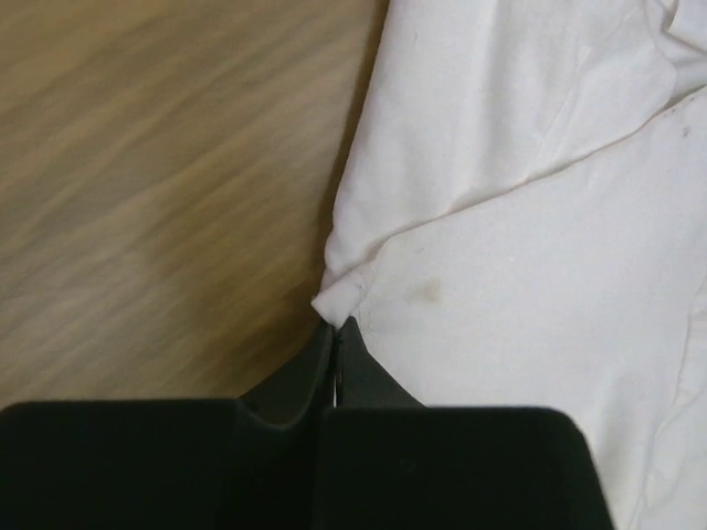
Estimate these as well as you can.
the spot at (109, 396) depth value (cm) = 13.7
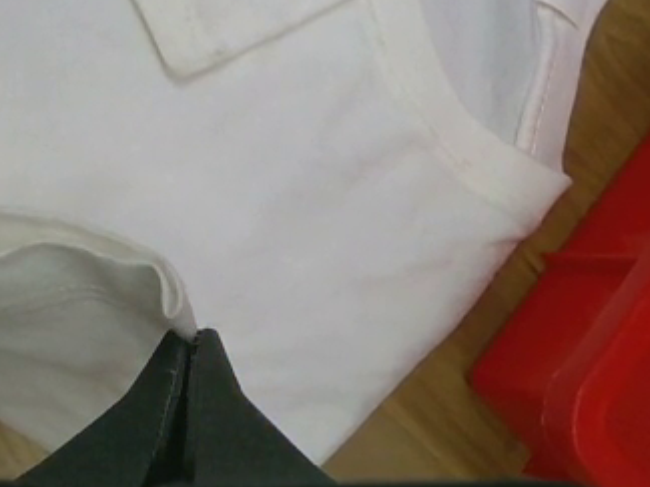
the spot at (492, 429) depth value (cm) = 33.0
